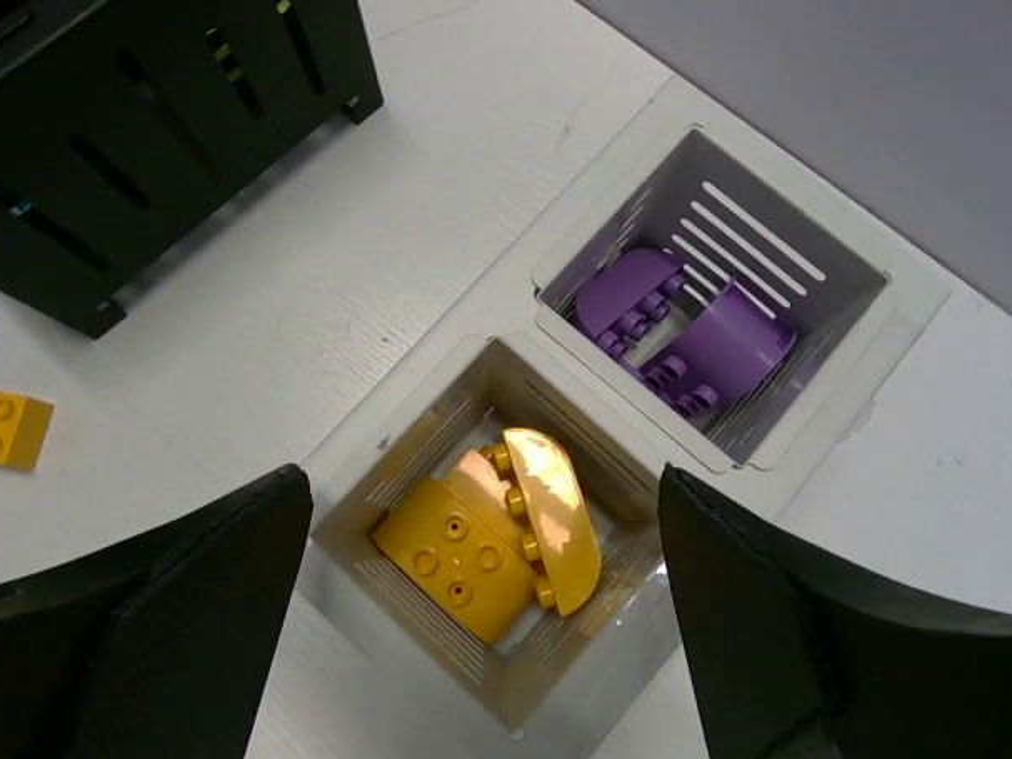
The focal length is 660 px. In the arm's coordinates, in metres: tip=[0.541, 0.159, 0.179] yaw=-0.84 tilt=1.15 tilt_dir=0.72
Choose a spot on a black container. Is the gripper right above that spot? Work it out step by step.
Black container: at (160, 117)
Spot straight below the gripper: (483, 520)
Gap right in the picture ≈ -0.128 m
Gap up in the picture ≈ 0.148 m
Picture right, in the arm's axes = (cos(yaw), sin(yaw)) = (cos(-0.84), sin(-0.84)) = (0.667, -0.745)
Picture up, in the arm's axes = (-sin(yaw), cos(yaw)) = (0.745, 0.667)
Move = gap right × picture right + gap up × picture up = -0.128 × (0.667, -0.745) + 0.148 × (0.745, 0.667) = (0.025, 0.194) m
Target = tip + move = (0.541, 0.159) + (0.025, 0.194) = (0.566, 0.353) m
Length of the move = √(0.025² + 0.194²) = 0.196 m
Lined up (within 0.02 m)? 0.196 ≥ 0.02, so no
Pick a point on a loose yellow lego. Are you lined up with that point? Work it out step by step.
Loose yellow lego: at (7, 426)
Spot straight below the gripper: (483, 520)
Gap right in the picture ≈ -0.212 m
Gap up in the picture ≈ 0.042 m
Picture right, in the arm's axes = (cos(yaw), sin(yaw)) = (cos(-0.84), sin(-0.84)) = (0.667, -0.745)
Picture up, in the arm's axes = (-sin(yaw), cos(yaw)) = (0.745, 0.667)
Move = gap right × picture right + gap up × picture up = -0.212 × (0.667, -0.745) + 0.042 × (0.745, 0.667) = (-0.110, 0.186) m
Target = tip + move = (0.541, 0.159) + (-0.110, 0.186) = (0.431, 0.345) m
Length of the move = √((-0.110)² + 0.186²) = 0.216 m
Lined up (within 0.02 m)? 0.216 ≥ 0.02, so no
